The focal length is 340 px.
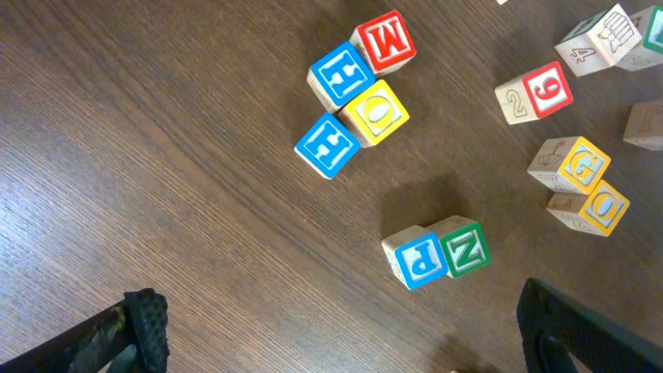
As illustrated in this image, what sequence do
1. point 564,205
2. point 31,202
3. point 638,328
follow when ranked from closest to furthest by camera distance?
1. point 31,202
2. point 564,205
3. point 638,328

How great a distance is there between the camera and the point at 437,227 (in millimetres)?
238

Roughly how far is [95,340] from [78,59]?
21.6cm

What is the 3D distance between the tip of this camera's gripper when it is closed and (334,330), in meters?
0.16

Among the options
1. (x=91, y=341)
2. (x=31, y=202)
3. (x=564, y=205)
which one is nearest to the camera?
(x=91, y=341)

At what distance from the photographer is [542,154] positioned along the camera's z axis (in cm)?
25.1

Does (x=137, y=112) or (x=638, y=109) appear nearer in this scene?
(x=137, y=112)

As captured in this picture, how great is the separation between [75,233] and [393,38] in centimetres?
23.8

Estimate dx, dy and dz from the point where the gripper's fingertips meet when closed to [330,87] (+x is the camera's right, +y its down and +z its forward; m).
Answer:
(0.000, -0.094, 0.108)

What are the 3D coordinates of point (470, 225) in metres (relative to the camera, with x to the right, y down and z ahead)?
(0.091, 0.025, 0.220)

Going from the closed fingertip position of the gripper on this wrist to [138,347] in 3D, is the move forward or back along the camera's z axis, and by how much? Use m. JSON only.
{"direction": "back", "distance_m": 0.017}

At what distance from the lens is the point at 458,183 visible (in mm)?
250

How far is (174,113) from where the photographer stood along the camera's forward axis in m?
0.22

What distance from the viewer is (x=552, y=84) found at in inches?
8.76

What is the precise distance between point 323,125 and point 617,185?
24.6 cm

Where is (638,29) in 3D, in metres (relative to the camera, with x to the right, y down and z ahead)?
(0.215, -0.111, 0.234)

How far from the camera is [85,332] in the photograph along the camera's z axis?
0.07 meters

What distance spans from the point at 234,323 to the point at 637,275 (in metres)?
0.32

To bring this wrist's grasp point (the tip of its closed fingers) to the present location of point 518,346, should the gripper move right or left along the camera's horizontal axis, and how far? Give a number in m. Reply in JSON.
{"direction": "right", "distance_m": 0.050}

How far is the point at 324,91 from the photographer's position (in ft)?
0.67

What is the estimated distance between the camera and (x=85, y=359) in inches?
2.45

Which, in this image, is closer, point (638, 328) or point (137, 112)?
point (137, 112)

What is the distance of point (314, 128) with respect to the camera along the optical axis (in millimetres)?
203

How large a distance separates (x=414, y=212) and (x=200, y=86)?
0.565 feet

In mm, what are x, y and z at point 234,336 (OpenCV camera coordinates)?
(-68, 104, 234)

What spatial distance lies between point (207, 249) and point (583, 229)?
0.27m

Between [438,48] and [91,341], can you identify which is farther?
[438,48]
